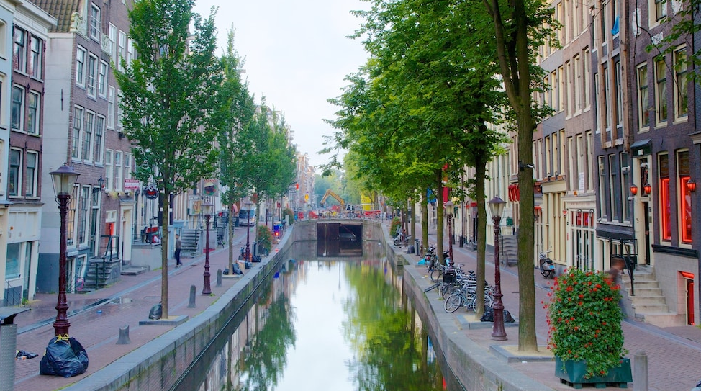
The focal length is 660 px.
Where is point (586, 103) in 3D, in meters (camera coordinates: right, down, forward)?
(10.39, -4.06, 29.25)

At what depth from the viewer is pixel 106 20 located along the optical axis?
34183 mm

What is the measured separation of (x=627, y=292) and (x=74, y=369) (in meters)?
16.2

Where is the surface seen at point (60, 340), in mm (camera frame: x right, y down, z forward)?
(-5512, 2759, 12512)

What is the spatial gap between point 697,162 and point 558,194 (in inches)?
626

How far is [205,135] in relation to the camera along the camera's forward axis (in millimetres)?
20682

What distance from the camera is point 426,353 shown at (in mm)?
20743

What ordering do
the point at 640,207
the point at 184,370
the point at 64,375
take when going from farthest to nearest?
1. the point at 640,207
2. the point at 184,370
3. the point at 64,375

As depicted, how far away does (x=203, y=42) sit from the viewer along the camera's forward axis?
20797 millimetres

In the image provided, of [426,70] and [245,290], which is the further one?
[245,290]

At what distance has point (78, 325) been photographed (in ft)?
64.3

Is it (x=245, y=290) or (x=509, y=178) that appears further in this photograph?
(x=509, y=178)

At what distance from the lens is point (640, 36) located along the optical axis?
2223 centimetres

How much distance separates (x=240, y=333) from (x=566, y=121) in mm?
18442

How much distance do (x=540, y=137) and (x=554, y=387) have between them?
2727 centimetres

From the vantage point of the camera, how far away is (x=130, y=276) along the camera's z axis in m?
34.1

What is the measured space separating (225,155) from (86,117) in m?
7.80

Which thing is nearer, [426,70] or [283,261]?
[426,70]

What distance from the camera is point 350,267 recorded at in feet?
174

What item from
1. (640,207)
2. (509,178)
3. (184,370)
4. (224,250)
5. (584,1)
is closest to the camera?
(184,370)

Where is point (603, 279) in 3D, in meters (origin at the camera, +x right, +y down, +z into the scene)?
(4.35, 1.44, 11.44)

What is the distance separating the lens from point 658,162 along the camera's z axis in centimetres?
2111

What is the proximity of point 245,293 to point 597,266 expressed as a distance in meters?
15.3
